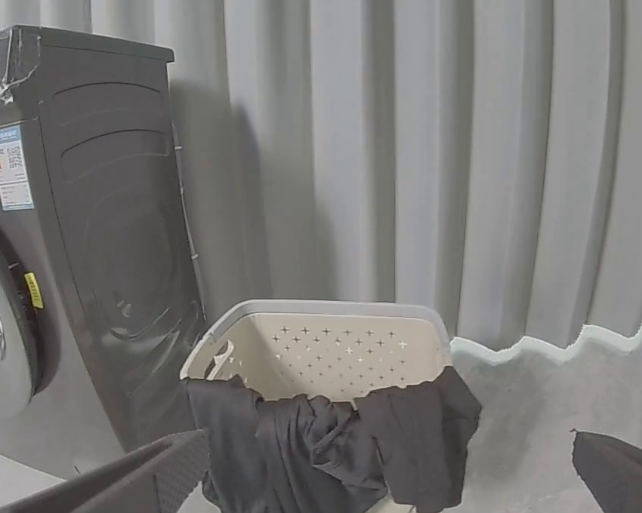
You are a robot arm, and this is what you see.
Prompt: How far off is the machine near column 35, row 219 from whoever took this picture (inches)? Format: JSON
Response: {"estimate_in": 18.7}

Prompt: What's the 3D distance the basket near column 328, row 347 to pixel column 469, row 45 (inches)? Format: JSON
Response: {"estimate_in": 29.3}

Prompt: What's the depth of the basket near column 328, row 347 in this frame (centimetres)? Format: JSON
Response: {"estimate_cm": 73.3}

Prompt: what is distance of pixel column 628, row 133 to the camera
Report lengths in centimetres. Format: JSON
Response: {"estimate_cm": 80.9}

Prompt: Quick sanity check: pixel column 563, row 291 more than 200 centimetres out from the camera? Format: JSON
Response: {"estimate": false}

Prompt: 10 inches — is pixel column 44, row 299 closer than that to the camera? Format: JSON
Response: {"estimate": false}

